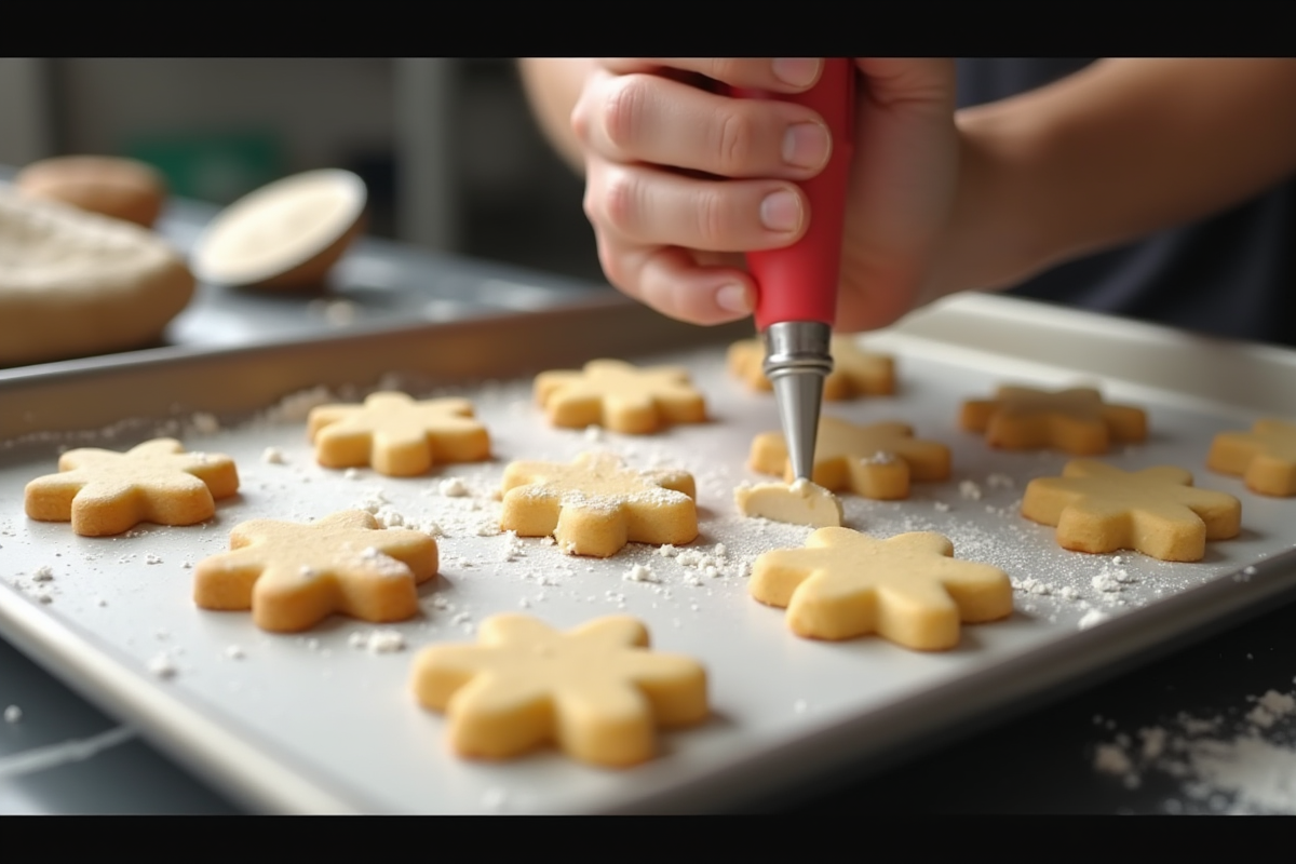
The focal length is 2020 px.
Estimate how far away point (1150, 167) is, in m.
0.78
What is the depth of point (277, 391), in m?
0.71
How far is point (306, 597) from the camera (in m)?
0.52
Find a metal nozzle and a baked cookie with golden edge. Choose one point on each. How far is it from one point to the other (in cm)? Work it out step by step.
Metal nozzle: pixel (798, 383), depth ≈ 61.2 cm
Baked cookie with golden edge: pixel (558, 689), depth ≈ 47.1 cm
Gap across the image ≈ 10.0 cm
Depth gap = 61.2 - 47.1 = 14.1 cm
Straight-line distance = √(gap across the image² + depth gap²) = √(10.0² + 14.1²) = 17.3 cm
